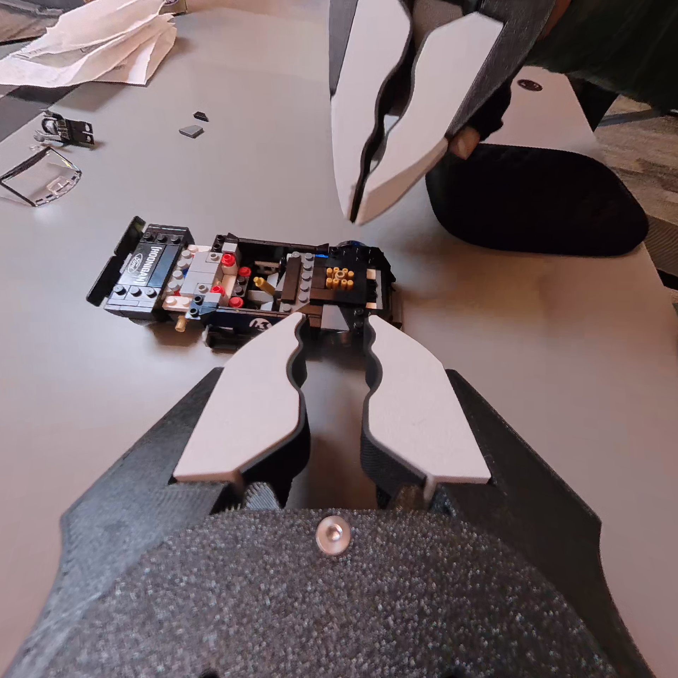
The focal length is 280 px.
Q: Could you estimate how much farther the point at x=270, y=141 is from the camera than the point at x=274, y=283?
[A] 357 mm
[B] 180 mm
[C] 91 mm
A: [C] 91 mm
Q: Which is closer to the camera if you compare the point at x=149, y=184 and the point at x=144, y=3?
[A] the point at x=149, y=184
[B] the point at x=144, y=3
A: [A] the point at x=149, y=184
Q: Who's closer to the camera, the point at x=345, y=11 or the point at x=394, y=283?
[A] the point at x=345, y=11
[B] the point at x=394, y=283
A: [A] the point at x=345, y=11
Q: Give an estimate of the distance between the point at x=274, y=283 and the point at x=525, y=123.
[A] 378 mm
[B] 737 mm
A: [A] 378 mm
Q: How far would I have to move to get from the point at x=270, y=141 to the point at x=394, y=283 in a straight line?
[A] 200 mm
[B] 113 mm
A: [A] 200 mm
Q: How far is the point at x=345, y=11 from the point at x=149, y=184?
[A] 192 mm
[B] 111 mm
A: [A] 192 mm
